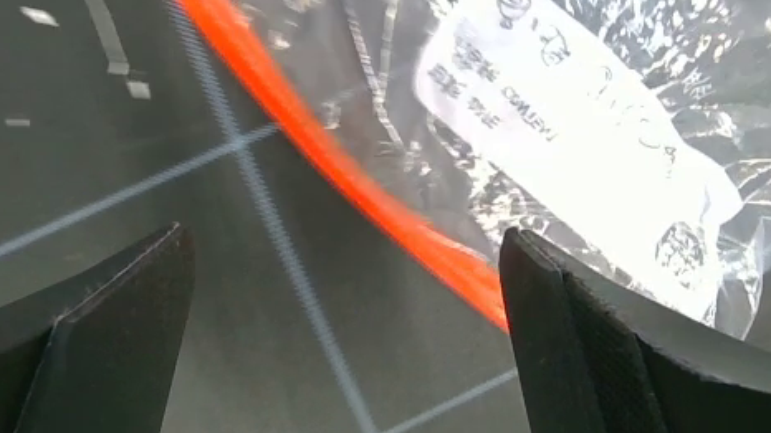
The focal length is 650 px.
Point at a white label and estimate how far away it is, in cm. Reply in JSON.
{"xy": [517, 78], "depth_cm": 21.6}
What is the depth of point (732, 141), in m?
0.23
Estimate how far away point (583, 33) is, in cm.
21.9
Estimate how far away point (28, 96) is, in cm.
20.4
